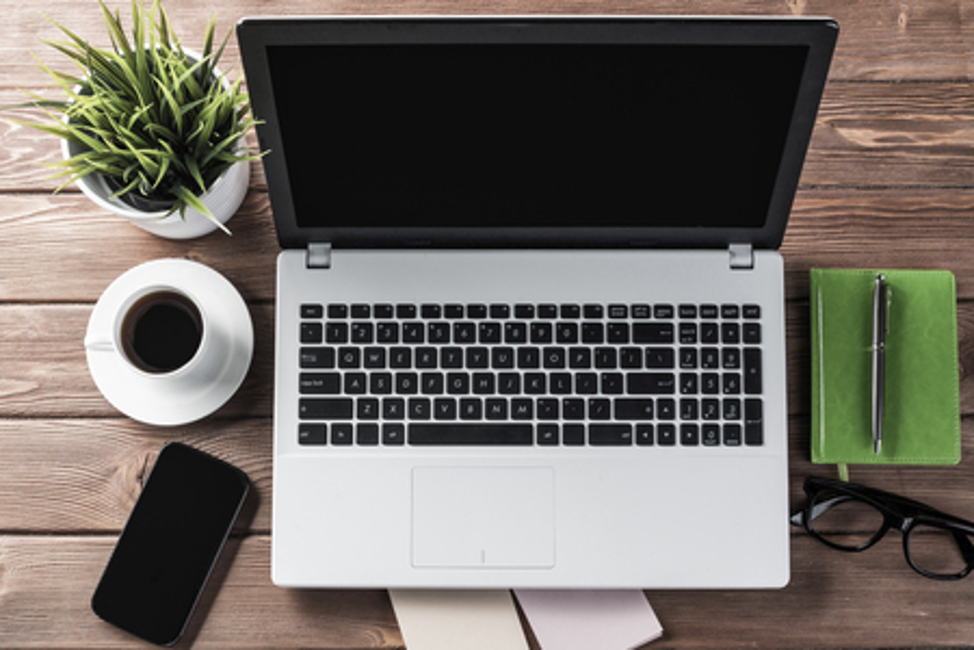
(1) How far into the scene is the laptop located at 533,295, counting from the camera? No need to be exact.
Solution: ~80 cm
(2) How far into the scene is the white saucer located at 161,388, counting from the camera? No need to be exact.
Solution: ~81 cm
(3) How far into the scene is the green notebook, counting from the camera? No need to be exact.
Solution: ~83 cm
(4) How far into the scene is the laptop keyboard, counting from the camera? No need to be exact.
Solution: ~80 cm
